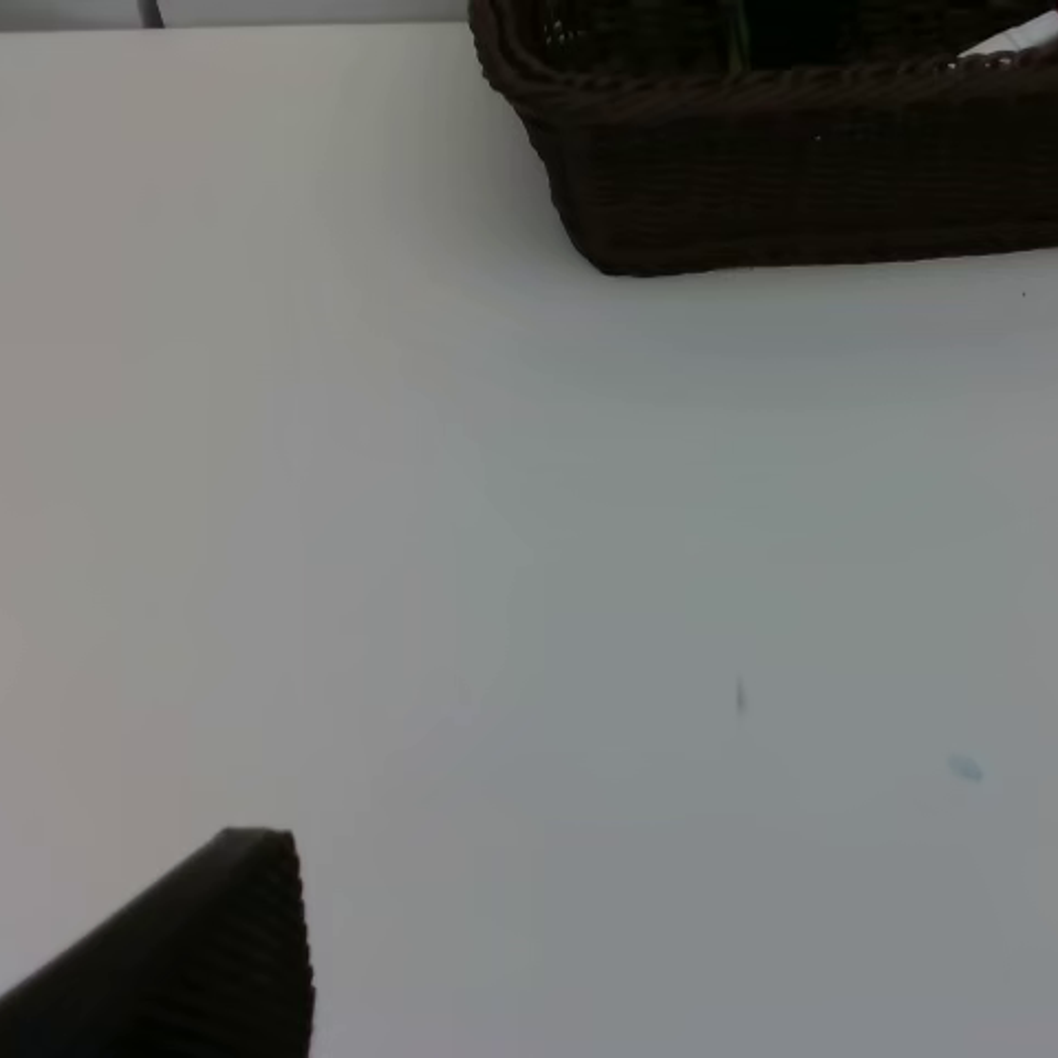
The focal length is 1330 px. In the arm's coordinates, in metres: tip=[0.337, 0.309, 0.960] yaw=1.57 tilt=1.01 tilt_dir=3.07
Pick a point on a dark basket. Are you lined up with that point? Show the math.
Dark basket: pixel (862, 175)
Going straight down, the gripper lands: below the picture
Gap right in the picture ≈ 0.083 m
Gap up in the picture ≈ 0.346 m
Picture right, in the arm's axes = (cos(yaw), sin(yaw)) = (cos(1.57), sin(1.57)) = (0.001, 1.000)
Picture up, in the arm's axes = (-sin(yaw), cos(yaw)) = (-1.000, 0.001)
Move = gap right × picture right + gap up × picture up = 0.083 × (0.001, 1.000) + 0.346 × (-1.000, 0.001) = (-0.346, 0.083) m
Target = tip + move = (0.337, 0.309) + (-0.346, 0.083) = (-0.009, 0.392) m
Distance to move = √((-0.346)² + 0.083²) = 0.356 m
Lined up (within 0.02 m)? 0.356 ≥ 0.02, so no
